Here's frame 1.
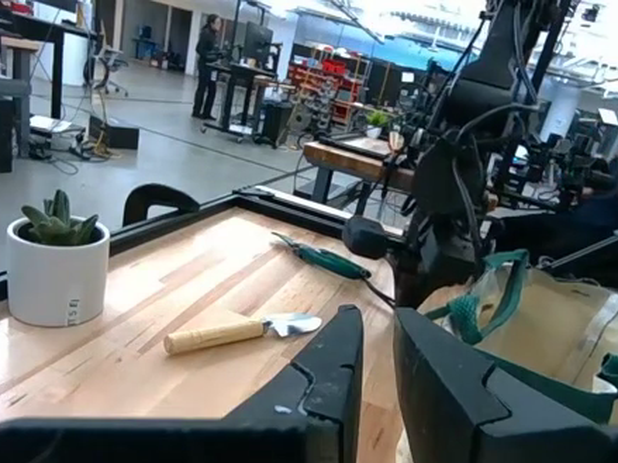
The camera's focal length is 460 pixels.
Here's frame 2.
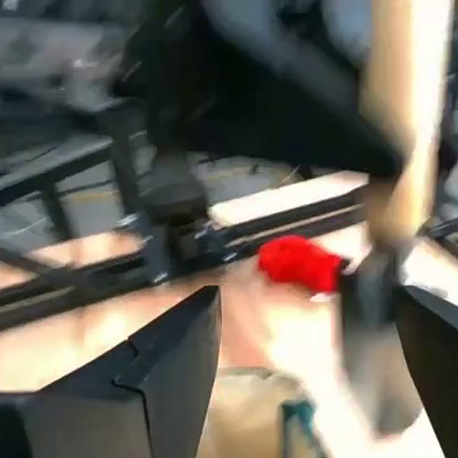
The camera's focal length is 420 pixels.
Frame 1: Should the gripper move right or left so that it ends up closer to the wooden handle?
left

